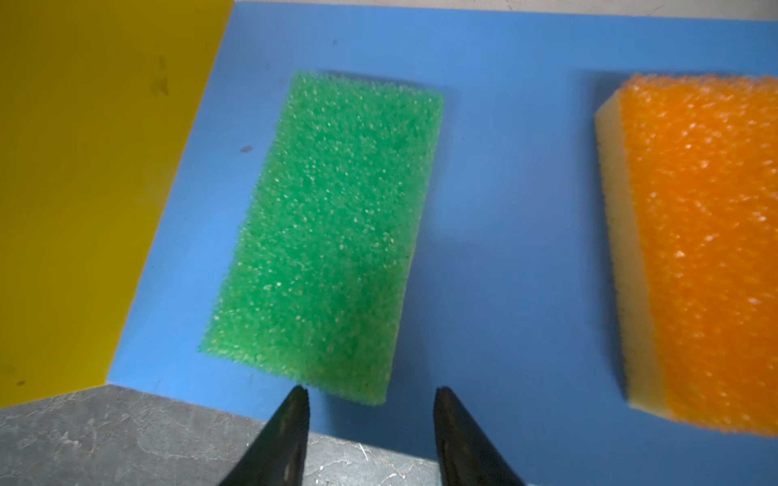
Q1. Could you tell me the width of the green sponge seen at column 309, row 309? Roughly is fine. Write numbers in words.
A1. sixty-seven millimetres

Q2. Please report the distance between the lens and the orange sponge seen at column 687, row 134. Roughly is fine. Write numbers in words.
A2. one hundred one millimetres

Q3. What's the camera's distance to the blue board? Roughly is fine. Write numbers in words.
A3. one hundred eight millimetres

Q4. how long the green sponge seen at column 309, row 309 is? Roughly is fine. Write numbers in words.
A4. one hundred fourteen millimetres

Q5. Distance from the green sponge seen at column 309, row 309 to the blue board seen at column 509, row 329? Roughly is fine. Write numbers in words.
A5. seventy-eight millimetres

